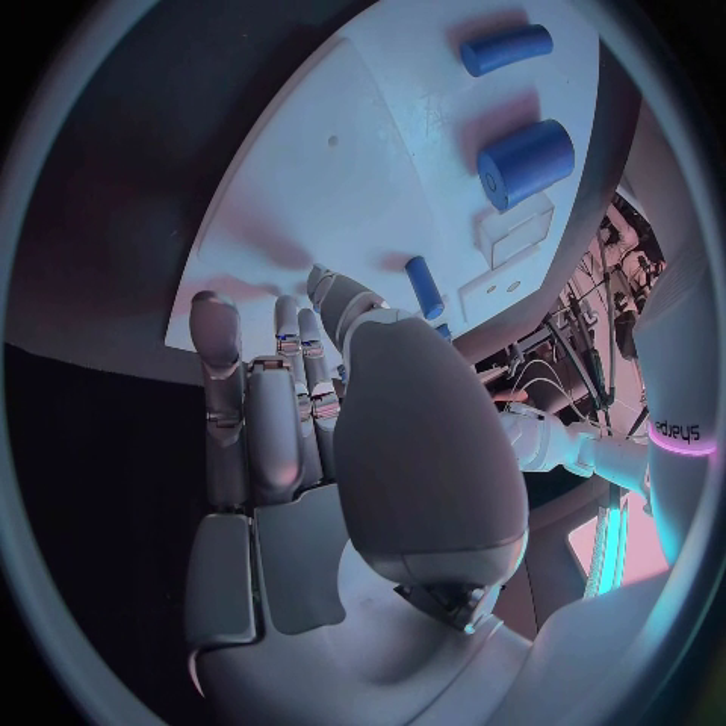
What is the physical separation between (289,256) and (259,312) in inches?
2.21

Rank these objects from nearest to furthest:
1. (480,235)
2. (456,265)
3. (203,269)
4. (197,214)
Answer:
(197,214)
(203,269)
(480,235)
(456,265)

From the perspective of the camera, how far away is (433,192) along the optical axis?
111mm

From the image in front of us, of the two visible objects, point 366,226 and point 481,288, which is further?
point 481,288

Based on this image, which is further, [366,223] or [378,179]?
[366,223]

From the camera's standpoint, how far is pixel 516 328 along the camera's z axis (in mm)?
476

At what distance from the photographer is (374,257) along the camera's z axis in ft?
0.491

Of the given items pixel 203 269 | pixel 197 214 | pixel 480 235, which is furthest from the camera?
pixel 480 235

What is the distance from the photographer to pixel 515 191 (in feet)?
0.261

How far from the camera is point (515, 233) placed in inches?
5.03

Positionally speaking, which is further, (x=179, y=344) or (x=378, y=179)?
(x=179, y=344)

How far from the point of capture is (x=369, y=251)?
14.4 centimetres

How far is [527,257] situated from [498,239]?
11.1 centimetres

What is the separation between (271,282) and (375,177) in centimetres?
9.1

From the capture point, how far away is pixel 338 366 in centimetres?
30.4

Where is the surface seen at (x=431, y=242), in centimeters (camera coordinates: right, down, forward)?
(6.1, -7.8, 14.9)

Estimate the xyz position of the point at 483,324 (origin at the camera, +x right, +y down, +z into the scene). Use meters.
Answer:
(0.244, -0.058, 0.350)

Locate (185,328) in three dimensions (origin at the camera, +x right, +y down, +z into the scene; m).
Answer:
(-0.151, -0.023, 0.140)

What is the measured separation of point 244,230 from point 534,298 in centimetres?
49.1

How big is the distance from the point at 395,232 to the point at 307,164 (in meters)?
0.073

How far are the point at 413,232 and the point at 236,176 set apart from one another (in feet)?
0.390

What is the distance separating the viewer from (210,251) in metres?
0.098

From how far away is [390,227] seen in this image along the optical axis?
129mm
